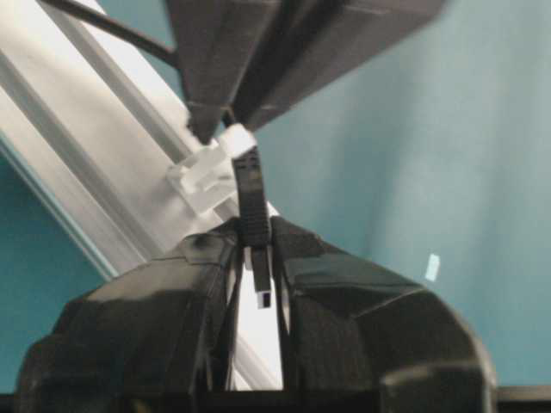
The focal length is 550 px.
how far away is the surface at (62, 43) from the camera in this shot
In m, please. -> 0.201 m
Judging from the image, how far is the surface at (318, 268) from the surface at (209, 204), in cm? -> 8.1 cm
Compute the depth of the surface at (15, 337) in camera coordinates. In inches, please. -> 7.3 in
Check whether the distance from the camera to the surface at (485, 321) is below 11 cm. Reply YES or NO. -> NO
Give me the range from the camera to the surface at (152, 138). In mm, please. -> 198 mm
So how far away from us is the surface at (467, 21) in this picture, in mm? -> 288 mm
